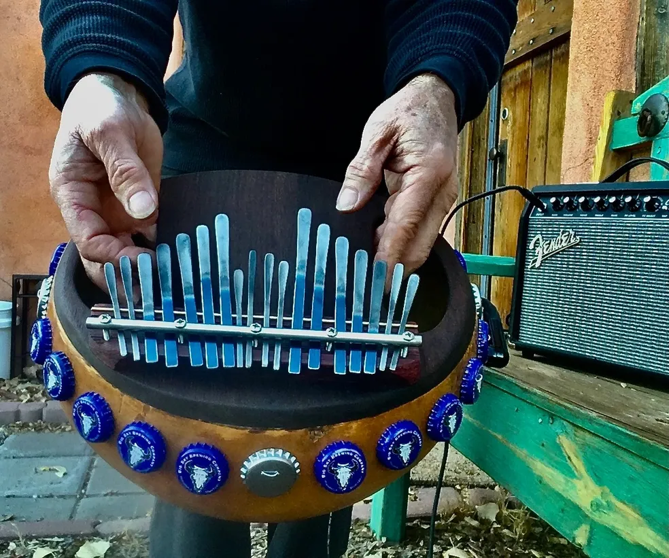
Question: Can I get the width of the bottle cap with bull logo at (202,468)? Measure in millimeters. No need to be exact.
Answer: About 32 millimetres, judging by the image.

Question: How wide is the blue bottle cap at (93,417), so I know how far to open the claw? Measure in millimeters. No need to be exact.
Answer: Best guess: 32 millimetres.

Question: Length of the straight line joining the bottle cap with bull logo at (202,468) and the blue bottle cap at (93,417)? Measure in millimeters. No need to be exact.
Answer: Approximately 76 millimetres.

